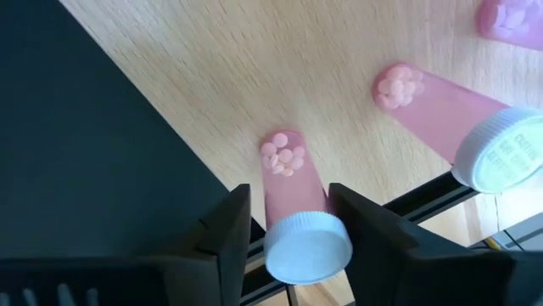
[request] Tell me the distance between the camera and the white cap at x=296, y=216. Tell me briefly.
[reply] Approximately 7.8cm.
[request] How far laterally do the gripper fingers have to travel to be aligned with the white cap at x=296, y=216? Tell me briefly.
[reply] Maybe 0.3cm to the left.
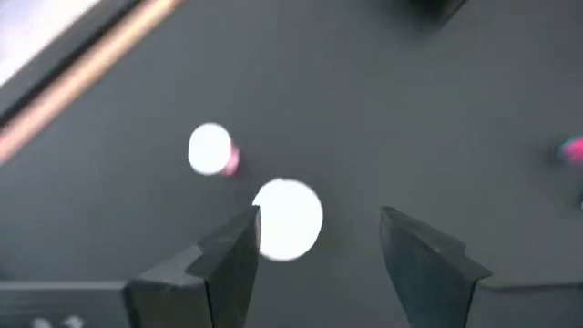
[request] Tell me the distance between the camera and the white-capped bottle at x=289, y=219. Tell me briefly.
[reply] Approximately 19.2cm.
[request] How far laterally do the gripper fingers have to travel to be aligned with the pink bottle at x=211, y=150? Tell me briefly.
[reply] Maybe 6.4cm to the left.
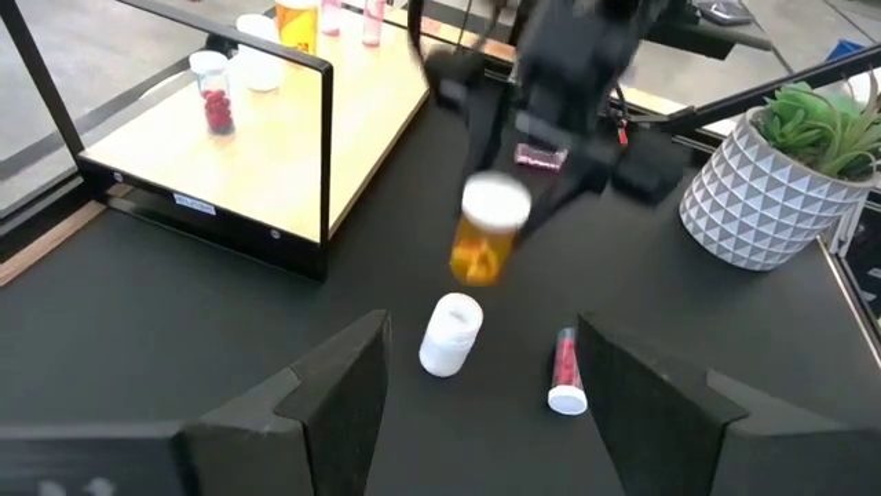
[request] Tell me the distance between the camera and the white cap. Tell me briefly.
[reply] Approximately 29.2cm.
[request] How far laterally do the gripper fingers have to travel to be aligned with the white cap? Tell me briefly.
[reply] Maybe 2.4cm to the right.
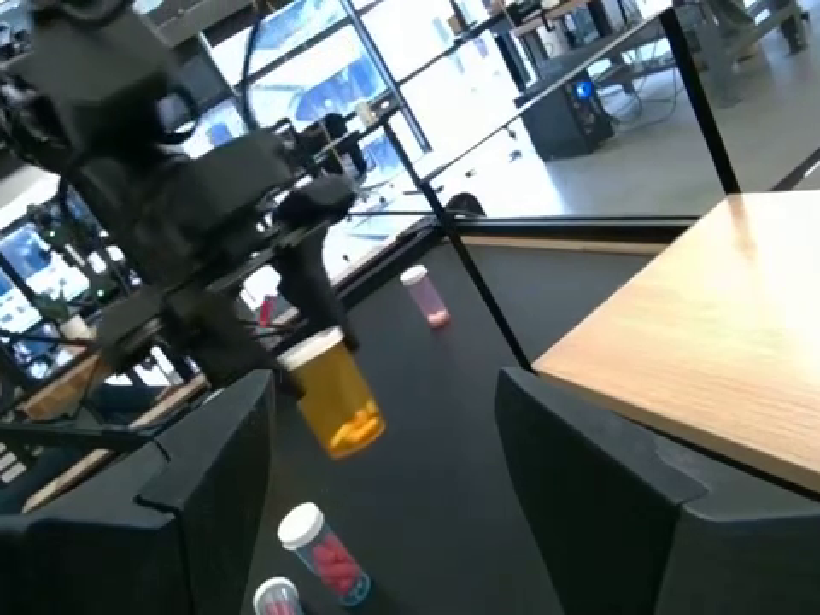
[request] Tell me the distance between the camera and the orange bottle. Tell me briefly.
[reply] Approximately 31.0cm.
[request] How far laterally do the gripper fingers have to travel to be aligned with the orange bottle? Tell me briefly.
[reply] Maybe 1.6cm to the left.
